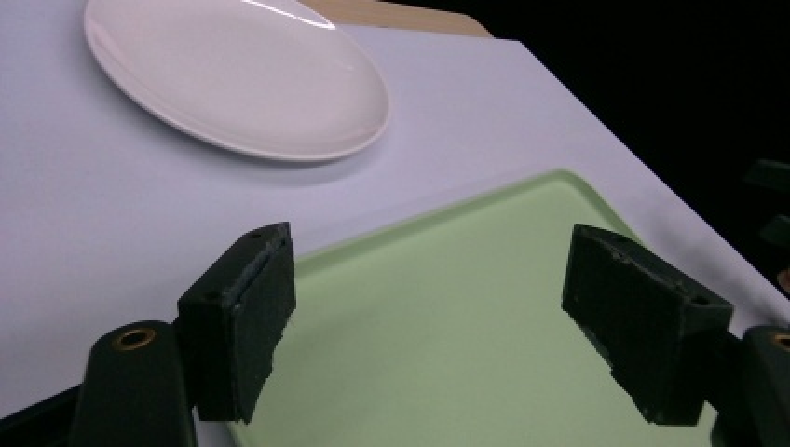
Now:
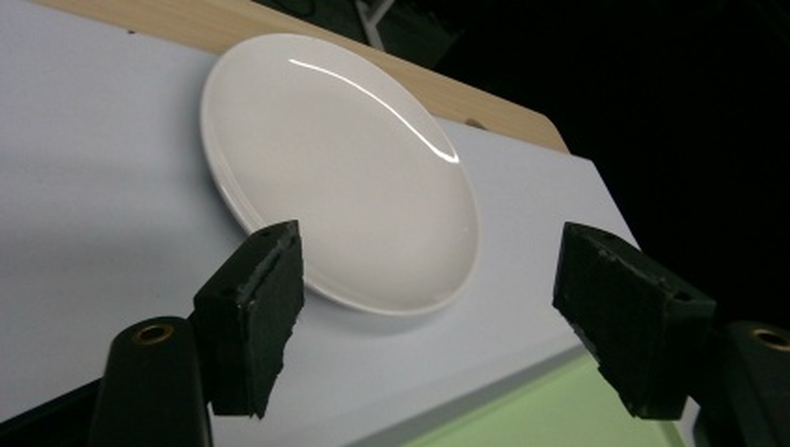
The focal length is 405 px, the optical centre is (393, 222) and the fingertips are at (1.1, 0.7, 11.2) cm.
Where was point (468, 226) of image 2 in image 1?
[374, 89]
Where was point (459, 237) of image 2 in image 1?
[367, 98]
